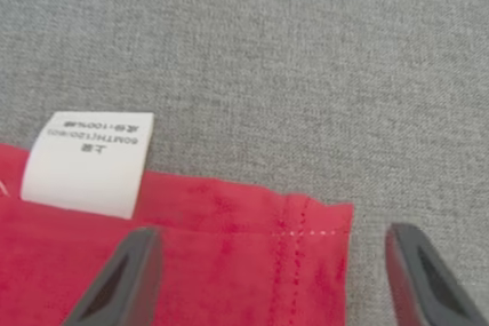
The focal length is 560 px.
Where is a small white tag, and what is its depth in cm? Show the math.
Position in the image: (87, 157)
Edges: (33, 146), (143, 168)
Size in the image = √((143 − 33)² + (168 − 146)²) = 112 px
True size ≈ 2.9 cm
Depth = focal length × true size / size in the image = 560 × 2.9 / 112 = 14.5 cm
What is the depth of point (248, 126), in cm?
16.3
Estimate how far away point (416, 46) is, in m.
0.19
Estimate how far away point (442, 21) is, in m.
0.20
